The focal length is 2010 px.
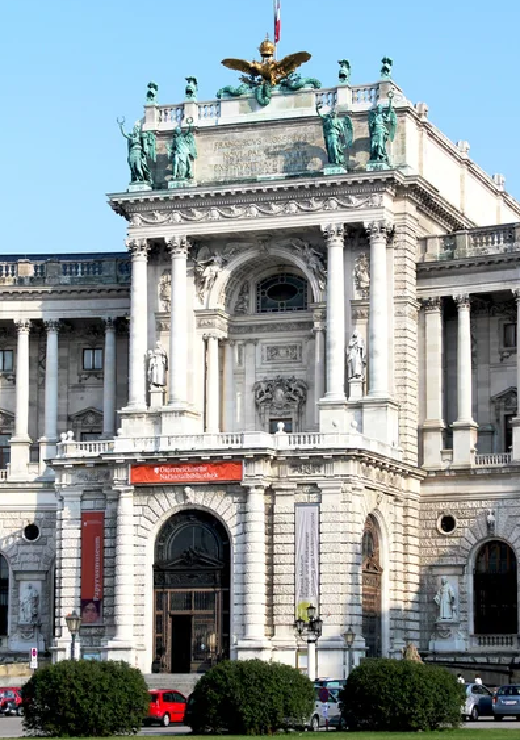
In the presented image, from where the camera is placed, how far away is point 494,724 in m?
65.2

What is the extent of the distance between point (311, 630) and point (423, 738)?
1975 centimetres

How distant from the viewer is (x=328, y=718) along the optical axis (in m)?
62.2

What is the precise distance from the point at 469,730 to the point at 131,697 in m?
10.2

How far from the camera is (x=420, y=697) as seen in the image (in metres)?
57.7

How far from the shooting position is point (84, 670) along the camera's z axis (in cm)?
5707

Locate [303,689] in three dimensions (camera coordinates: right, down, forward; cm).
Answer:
(128, 932, 5863)

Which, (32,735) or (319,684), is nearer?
(32,735)

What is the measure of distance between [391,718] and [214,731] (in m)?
5.17

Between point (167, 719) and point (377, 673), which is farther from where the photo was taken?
point (167, 719)

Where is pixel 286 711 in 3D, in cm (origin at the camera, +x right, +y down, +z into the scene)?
(78, 984, 5784)

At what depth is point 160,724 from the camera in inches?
2671

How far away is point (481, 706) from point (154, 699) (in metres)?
11.1

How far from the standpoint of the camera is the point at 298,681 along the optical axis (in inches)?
2301

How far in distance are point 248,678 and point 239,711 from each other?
96cm

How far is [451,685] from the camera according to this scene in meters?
58.4

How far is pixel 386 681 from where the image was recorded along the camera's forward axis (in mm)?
57539

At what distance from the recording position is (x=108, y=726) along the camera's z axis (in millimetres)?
57110

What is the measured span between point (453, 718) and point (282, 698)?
16.9 feet

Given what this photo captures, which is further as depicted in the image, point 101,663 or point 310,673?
point 310,673

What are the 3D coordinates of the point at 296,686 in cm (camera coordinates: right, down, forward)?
(105, 918, 5825)
